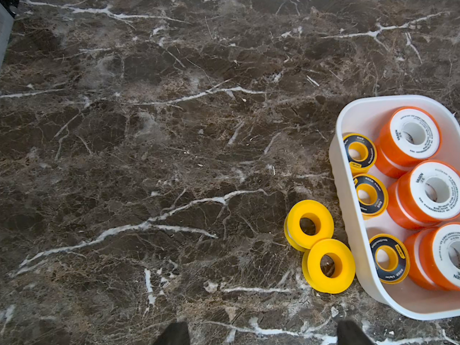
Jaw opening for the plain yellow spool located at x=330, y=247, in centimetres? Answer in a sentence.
The estimated width of the plain yellow spool located at x=330, y=247 is 5.8 cm.
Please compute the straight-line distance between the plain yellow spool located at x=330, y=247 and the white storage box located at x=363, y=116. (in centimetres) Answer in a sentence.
distance from the plain yellow spool located at x=330, y=247 to the white storage box located at x=363, y=116 is roughly 17.6 cm
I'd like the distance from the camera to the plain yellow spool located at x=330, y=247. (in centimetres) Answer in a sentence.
The estimated depth of the plain yellow spool located at x=330, y=247 from the camera is 29.0 cm.
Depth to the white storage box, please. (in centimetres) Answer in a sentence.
From where the picture was taken, the white storage box is about 33.6 cm away.
